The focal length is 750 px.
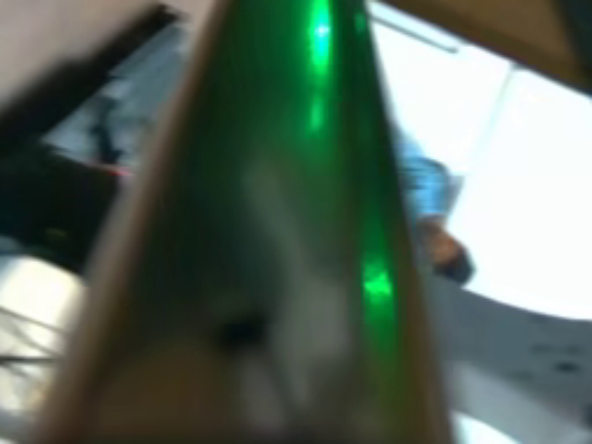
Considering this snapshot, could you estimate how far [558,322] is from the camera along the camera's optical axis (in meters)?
0.368

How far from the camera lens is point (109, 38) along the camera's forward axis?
0.517 m

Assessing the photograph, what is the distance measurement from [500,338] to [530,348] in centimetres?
1.5

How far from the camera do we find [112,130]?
50.1 cm

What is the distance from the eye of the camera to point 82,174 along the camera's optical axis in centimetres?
44.4

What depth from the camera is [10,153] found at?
43.0cm

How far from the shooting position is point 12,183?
41.5 cm

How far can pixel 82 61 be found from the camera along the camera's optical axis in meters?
0.494

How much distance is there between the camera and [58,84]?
1.576 ft

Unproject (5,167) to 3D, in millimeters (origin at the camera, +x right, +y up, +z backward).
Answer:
(-160, 29, -421)

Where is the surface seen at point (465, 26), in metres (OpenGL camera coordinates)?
(0.178, 0.202, -0.805)

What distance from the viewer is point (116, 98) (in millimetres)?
497

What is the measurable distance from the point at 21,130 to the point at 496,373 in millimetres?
298

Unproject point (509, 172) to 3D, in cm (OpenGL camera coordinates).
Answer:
(77.6, 17.6, -274.3)

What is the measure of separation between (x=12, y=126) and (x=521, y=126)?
243.8 centimetres
